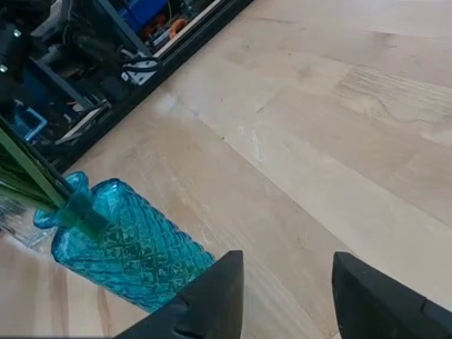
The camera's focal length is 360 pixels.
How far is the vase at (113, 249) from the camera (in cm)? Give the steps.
Real size ≈ 5.2 cm
Edge pixels: (89, 279), (151, 205)
Size in the image = √((151 − 89)² + (279 − 205)²) = 97 px
Distance from the camera = focal length × real size / size in the image = 360 × 5.2 / 97 = 19.3 cm
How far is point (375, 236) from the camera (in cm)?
22.5
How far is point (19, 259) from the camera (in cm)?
50.0
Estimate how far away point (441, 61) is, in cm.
28.6
